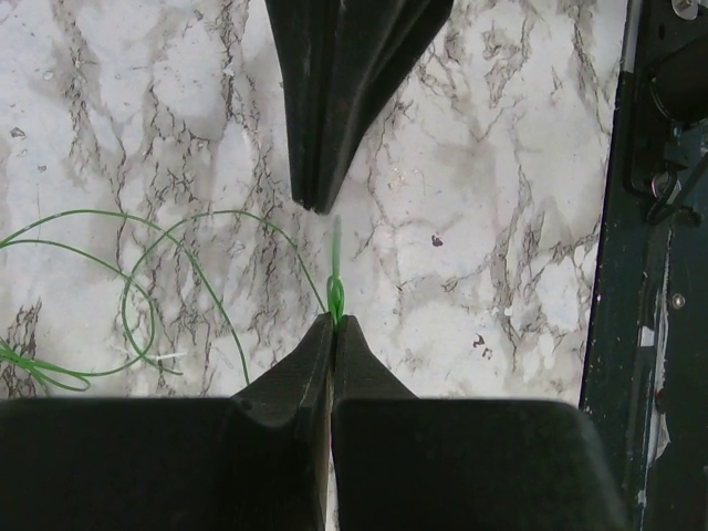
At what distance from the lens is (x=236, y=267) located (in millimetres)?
282

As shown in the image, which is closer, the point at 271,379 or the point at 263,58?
the point at 271,379

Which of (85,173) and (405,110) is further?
(405,110)

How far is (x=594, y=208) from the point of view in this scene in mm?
356

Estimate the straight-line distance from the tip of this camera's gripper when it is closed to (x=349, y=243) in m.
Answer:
0.157

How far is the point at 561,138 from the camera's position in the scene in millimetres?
356

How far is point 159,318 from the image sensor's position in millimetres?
267

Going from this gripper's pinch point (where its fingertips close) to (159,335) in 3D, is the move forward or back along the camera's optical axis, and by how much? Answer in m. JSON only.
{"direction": "forward", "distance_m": 0.117}

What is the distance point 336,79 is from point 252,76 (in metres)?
0.226

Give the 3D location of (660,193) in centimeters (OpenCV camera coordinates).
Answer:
(25.7, -6.6, 36.4)

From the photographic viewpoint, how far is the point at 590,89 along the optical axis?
1.211ft

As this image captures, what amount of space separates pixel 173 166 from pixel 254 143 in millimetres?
55

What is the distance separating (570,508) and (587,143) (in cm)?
39.8

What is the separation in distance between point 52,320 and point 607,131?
438 millimetres

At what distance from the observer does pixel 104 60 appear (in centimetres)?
27.6

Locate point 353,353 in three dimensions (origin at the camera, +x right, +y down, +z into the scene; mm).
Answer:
(-1, 20, 106)

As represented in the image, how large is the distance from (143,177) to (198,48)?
0.098 m

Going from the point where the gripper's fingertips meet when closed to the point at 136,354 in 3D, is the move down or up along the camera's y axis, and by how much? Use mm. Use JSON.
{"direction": "down", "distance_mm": 32}

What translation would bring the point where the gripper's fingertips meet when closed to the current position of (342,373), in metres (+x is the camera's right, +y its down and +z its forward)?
(0.003, 0.003, -0.057)

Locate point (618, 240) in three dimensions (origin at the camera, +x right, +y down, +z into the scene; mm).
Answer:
(218, -25, 359)

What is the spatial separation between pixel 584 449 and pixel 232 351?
0.265 meters

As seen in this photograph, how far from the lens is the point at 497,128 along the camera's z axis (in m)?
0.342

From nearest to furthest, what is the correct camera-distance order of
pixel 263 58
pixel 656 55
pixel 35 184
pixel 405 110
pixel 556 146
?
1. pixel 35 184
2. pixel 263 58
3. pixel 405 110
4. pixel 556 146
5. pixel 656 55

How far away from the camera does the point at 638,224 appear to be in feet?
1.198

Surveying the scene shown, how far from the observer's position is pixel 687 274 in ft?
1.209

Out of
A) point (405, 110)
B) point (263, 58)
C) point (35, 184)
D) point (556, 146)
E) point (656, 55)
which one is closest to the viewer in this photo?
point (35, 184)

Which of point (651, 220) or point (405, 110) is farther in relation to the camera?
point (651, 220)
